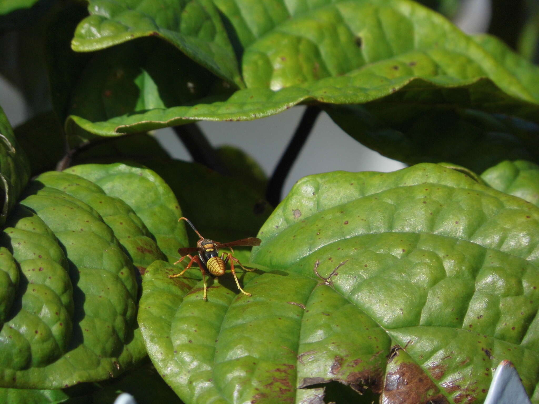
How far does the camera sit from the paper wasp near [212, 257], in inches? 6.6 inches
